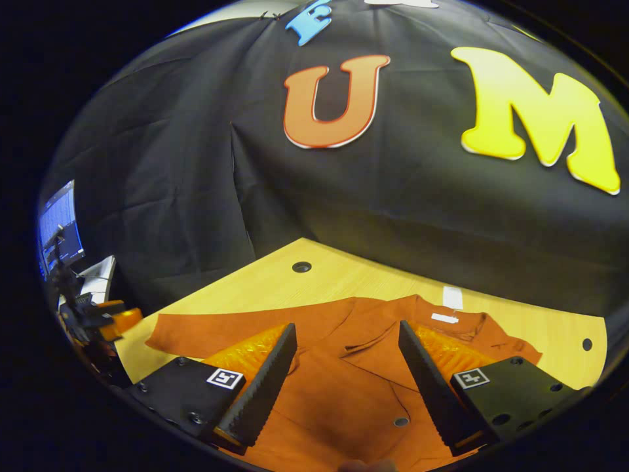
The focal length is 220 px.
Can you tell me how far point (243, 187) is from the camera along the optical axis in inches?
29.06

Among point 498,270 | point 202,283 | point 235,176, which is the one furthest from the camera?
point 202,283

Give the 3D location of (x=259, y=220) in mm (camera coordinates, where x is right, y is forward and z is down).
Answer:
(-213, 788, -66)

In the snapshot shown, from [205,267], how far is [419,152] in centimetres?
92.5

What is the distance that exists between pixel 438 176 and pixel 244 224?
2.252 feet

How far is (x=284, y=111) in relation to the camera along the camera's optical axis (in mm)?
510

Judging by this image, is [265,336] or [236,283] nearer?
[265,336]

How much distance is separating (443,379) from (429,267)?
467 mm

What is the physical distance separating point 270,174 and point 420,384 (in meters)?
0.684

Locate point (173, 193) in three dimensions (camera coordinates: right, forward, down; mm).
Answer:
(-548, 660, -184)

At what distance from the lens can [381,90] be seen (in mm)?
332

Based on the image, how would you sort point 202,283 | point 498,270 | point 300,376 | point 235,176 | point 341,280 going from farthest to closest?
point 202,283, point 235,176, point 341,280, point 498,270, point 300,376

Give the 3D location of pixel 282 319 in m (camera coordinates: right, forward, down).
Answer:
(-0.072, 0.398, 0.191)

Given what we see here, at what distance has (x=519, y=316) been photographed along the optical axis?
280mm

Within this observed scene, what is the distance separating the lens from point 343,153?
1.485 ft

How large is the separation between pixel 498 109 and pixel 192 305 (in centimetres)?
80.3

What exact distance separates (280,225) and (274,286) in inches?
12.39

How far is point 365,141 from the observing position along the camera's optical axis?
15.98 inches

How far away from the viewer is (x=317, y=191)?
55.6 centimetres

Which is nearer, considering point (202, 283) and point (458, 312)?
point (458, 312)

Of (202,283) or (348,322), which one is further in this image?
(202,283)

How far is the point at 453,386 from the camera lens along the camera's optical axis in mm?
54

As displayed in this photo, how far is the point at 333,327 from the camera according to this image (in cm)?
36.8
